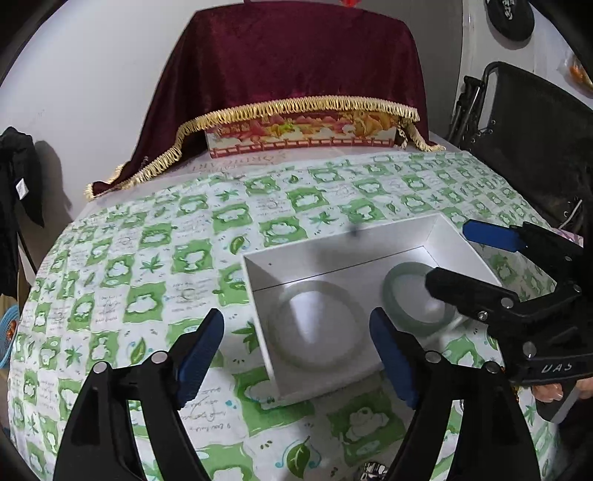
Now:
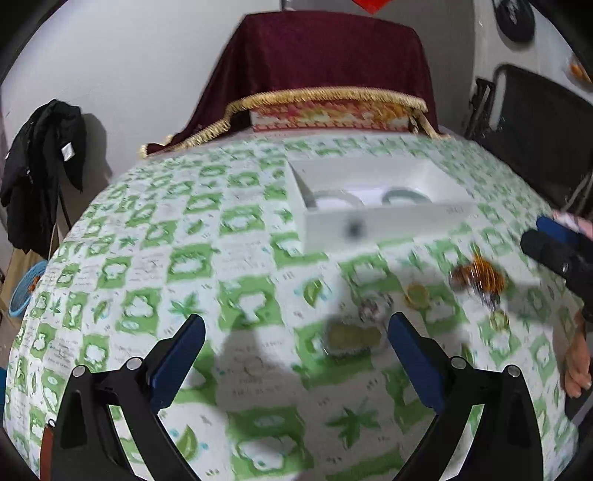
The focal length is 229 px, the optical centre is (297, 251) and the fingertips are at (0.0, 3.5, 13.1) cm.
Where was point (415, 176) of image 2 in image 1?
[421, 237]
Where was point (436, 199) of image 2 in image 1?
[448, 267]
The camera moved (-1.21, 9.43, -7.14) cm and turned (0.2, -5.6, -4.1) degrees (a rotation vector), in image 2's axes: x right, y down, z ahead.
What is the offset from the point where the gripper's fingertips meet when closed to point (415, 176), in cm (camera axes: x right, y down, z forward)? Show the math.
In image 1: (421, 237)
Lens distortion: too large to triangulate
Depth ≈ 26.1 cm
Right of the camera ≈ 15.6 cm
Down from the camera ≈ -9.9 cm
From the fingertips = (right, down, depth) - fingertips = (15.6, -9.9, 26.1) - (0.0, 3.5, 13.1) = (15.6, -13.4, 13.0) cm
Between the fingers? no
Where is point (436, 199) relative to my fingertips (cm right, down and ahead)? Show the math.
In image 1: (448, 267)
Lens distortion: too large to triangulate
Depth ≈ 24.4 cm
Right of the camera ≈ 17.5 cm
Down from the camera ≈ -6.5 cm
From the fingertips = (right, down, depth) - fingertips = (17.5, -6.5, 24.4) - (0.0, 3.5, 13.1) = (17.5, -10.0, 11.3) cm
Between the fingers? no
